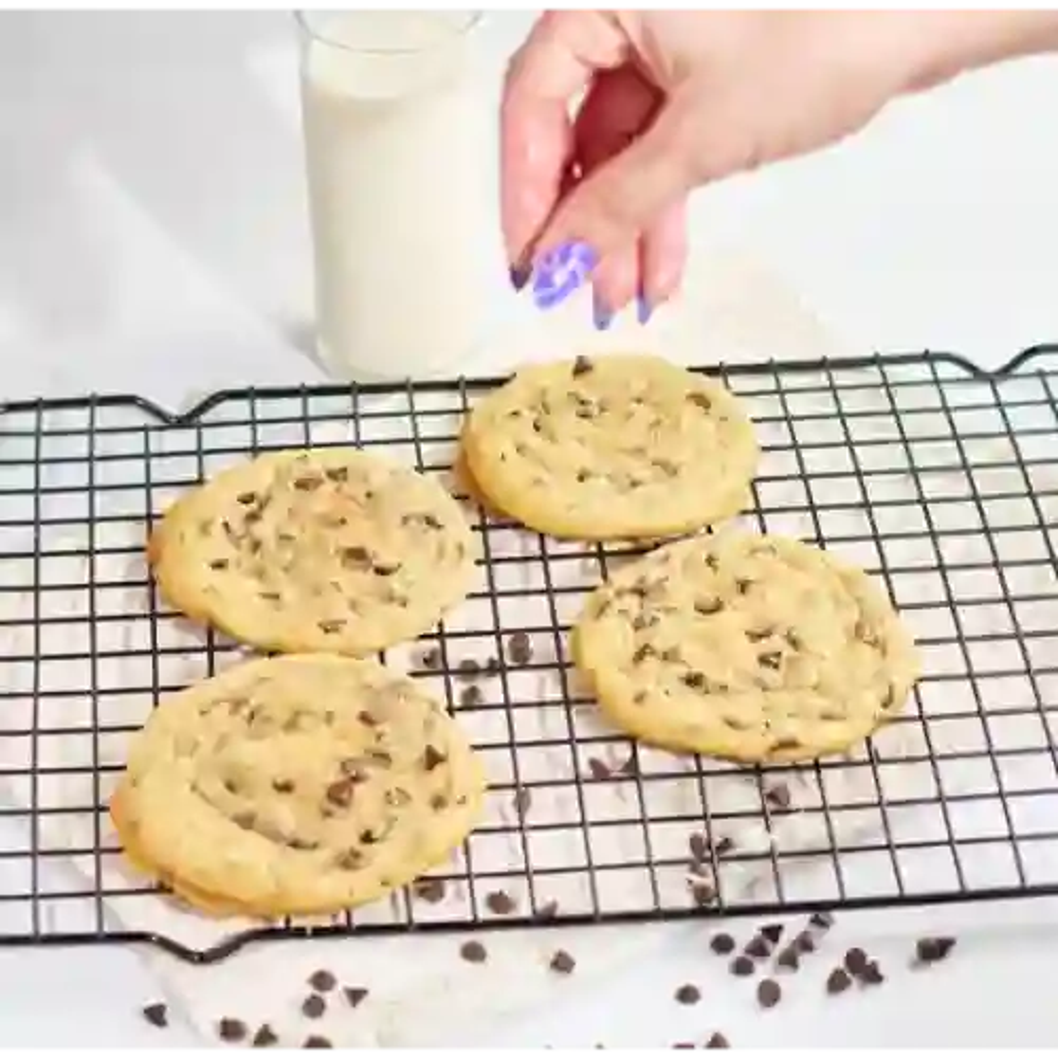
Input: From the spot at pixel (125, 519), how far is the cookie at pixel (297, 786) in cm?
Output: about 12.2cm
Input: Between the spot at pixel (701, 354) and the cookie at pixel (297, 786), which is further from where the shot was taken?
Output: the spot at pixel (701, 354)
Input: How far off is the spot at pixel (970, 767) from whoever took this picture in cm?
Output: about 80.9cm
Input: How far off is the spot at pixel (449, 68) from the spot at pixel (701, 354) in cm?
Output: about 12.4cm
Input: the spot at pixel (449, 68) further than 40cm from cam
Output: yes
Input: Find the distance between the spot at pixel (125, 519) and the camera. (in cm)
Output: about 87.1cm
